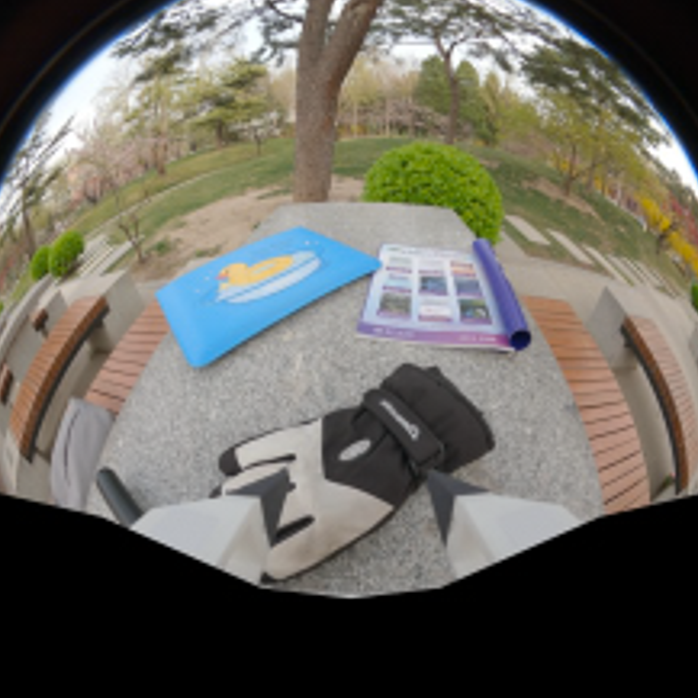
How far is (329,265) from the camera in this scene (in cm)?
43.6

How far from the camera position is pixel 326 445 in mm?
208

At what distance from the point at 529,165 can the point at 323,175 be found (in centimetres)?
423.3

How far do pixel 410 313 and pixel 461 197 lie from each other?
1.444 m

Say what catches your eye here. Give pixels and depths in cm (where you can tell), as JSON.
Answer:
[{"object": "round green bush", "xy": [432, 181], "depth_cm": 135.8}, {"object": "grey stone table", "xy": [313, 371], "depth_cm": 31.1}, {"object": "black-and-white glove", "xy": [352, 458], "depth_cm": 18.9}, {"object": "tree trunk", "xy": [320, 104]}]

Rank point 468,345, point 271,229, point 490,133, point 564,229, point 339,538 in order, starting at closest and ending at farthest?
point 339,538 < point 468,345 < point 271,229 < point 564,229 < point 490,133

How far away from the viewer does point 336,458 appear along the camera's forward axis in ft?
0.634

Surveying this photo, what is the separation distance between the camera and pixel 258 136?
3.892 meters

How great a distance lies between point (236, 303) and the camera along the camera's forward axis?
36.6cm

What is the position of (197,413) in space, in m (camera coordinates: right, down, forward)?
(-0.164, 0.070, 0.269)

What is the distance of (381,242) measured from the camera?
1.868 ft

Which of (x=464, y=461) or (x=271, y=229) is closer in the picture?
(x=464, y=461)

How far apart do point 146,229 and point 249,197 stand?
5.625ft

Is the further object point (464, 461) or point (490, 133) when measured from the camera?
point (490, 133)

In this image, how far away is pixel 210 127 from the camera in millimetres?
3441

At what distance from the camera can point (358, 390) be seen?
0.291 metres

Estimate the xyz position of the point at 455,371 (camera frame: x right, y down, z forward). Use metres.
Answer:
(0.121, 0.026, 0.306)

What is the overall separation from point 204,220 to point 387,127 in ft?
10.902
